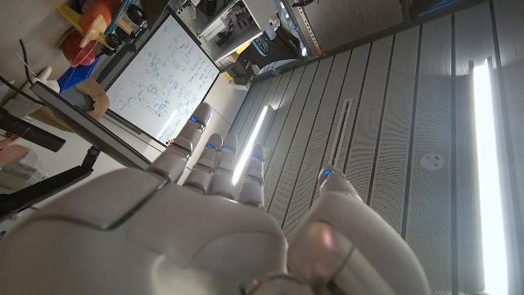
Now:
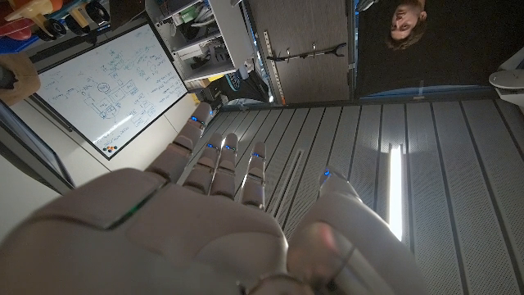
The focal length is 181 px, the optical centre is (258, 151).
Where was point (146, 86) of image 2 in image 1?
[184, 77]
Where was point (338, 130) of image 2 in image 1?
[392, 65]
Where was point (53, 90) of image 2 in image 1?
[118, 102]
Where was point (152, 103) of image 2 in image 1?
[193, 92]
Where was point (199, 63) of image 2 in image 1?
[224, 38]
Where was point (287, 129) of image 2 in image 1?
[329, 81]
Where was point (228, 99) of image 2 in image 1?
[259, 67]
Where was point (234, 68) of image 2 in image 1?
[260, 31]
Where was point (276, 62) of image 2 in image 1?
[304, 7]
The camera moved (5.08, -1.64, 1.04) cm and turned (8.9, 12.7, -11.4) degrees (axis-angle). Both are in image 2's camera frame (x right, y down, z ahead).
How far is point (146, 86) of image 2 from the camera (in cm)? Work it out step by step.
In image 1: (184, 77)
Lens distortion: small, but non-square pixels can throw off triangulation
Depth by eye: about 184.7 cm
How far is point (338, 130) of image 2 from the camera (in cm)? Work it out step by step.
In image 1: (392, 65)
Lens distortion: small, but non-square pixels can throw off triangulation
Depth by eye: about 183.9 cm
